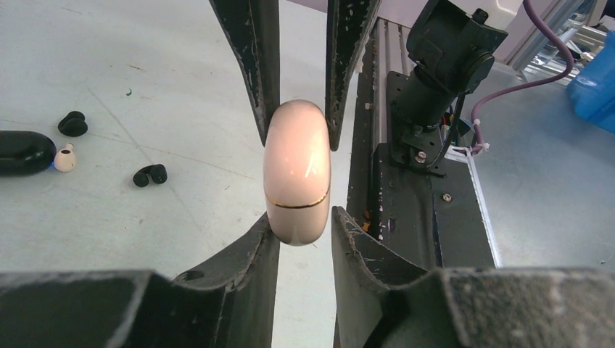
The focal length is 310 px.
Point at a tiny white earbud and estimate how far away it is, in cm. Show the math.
Pixel: (64, 161)
Edge pixels: (64, 146), (64, 172)
Span in the image = 172 - 146 = 26 px
Real span ≈ 2.1 cm
Distance = focal length · real span / span in the image = 310 · 2.1 / 26 = 25.0 cm
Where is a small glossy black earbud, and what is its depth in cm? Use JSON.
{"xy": [157, 170], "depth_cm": 26.5}
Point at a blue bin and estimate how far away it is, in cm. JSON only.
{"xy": [590, 88], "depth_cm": 56.0}
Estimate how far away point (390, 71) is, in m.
0.478
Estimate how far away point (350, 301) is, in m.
0.091
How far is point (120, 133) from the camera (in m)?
0.296
